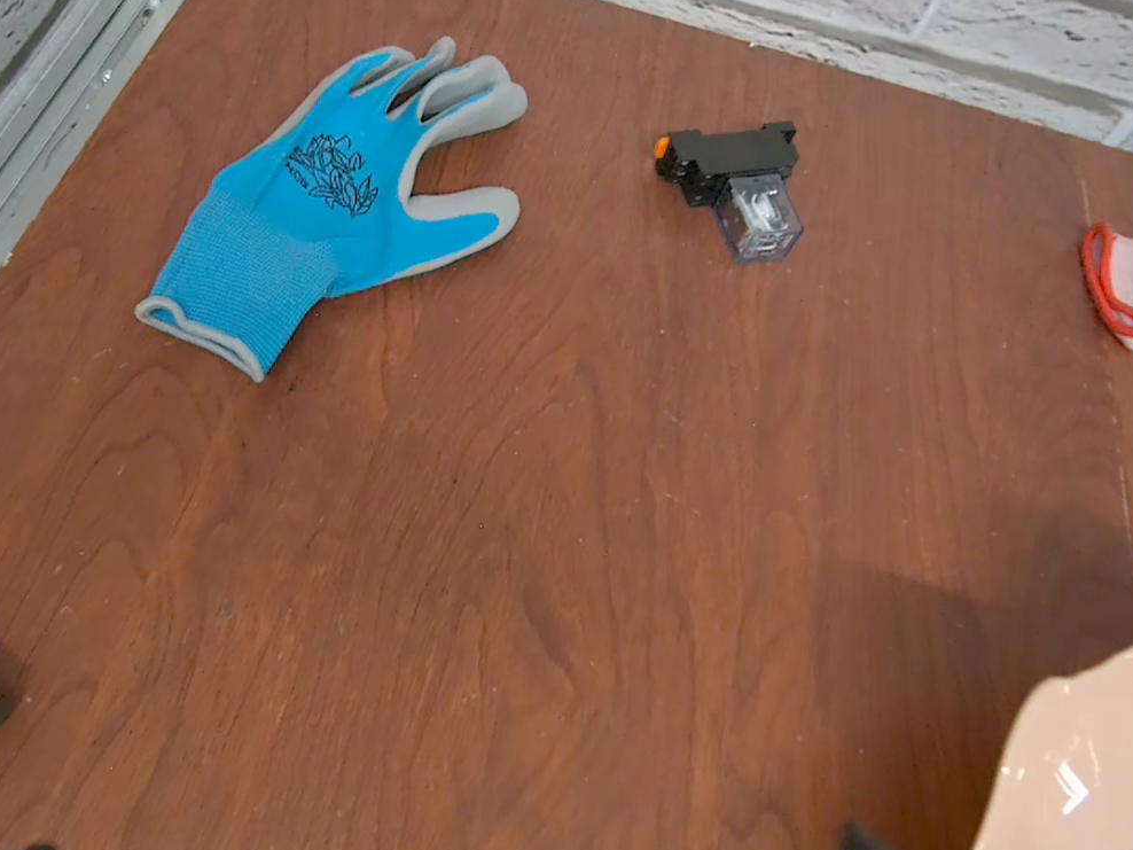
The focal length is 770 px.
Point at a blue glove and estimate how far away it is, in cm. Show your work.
Location: (313, 224)
Edge pixels: (139, 318), (523, 93)
Apparent size = sqrt((523 - 139)^2 + (318 - 93)^2) = 445 px
True size: about 22.1 cm
Depth = focal length * true size / apparent size = 770 * 22.1 / 445 = 38.2 cm
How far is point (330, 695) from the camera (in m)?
0.282
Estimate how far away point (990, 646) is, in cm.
31.5
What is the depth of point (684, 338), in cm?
37.0
